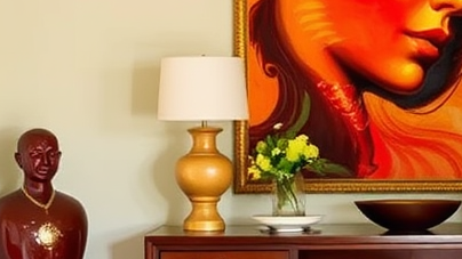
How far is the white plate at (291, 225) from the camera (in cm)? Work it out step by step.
Edge pixels: (257, 224), (320, 222)
Physical size ≈ 25.3 cm
Apparent size = √((320 − 257)² + (224 − 222)²) = 63 px
Focal length ≈ 1370 px
Depth = focal length × physical size / apparent size = 1370 × 25.3 / 63 = 550.2 cm
